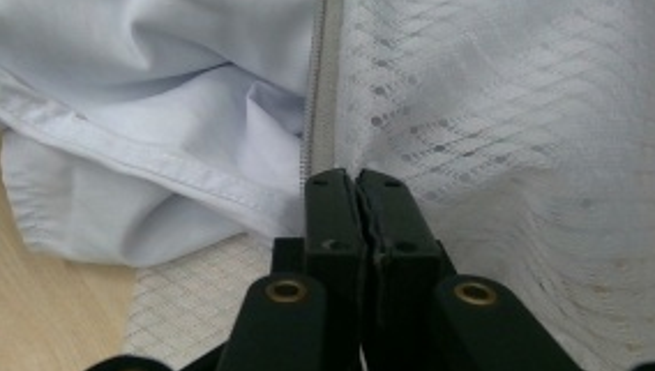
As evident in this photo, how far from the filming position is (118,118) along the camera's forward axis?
6.41 inches

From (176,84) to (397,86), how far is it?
8.7 centimetres

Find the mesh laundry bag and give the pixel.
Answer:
(554, 91)

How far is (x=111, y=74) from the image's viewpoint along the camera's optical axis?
16.5 cm

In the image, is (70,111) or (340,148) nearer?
(340,148)

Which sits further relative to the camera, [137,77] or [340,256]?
[137,77]

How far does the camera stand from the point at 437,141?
0.421ft

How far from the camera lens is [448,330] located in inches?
2.55

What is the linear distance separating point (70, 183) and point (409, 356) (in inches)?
5.52

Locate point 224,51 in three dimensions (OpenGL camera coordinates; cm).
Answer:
(-3.5, 4.5, -16.8)

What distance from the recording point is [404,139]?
0.414ft

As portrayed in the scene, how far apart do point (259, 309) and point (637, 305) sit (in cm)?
16.5

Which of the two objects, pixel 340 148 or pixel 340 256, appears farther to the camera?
pixel 340 148

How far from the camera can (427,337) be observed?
2.96 inches

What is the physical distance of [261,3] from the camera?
0.506 feet

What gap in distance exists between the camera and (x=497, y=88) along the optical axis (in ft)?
0.43

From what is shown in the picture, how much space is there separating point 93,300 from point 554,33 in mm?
171

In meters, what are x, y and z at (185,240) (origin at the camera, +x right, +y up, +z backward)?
(-0.051, -0.020, -0.177)
